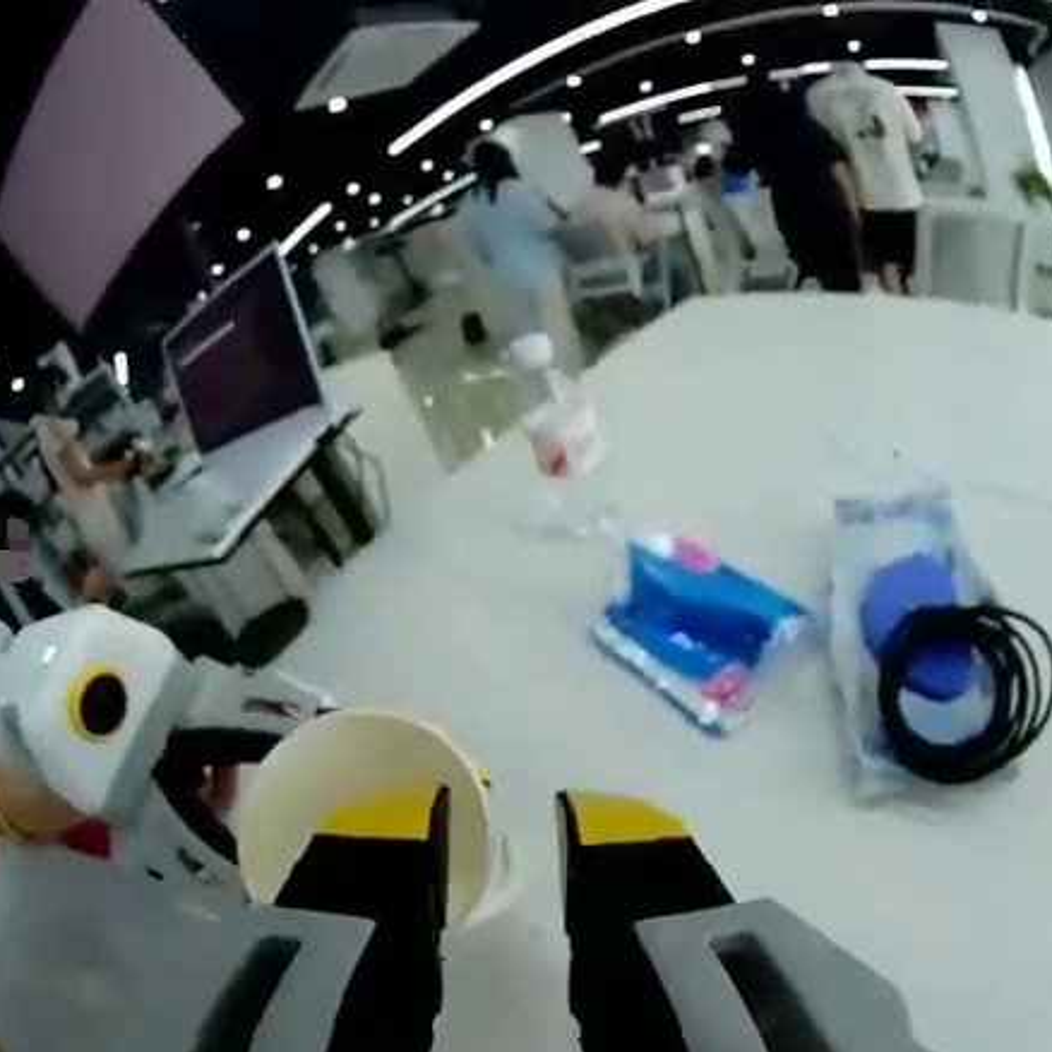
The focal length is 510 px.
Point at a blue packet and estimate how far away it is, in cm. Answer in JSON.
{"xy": [695, 625], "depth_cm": 29.9}
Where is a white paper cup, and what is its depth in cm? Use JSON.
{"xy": [363, 769], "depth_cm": 13.0}
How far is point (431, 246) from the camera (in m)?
4.244
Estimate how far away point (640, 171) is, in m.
2.487
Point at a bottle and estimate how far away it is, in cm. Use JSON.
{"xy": [563, 426], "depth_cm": 38.4}
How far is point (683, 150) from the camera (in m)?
2.288
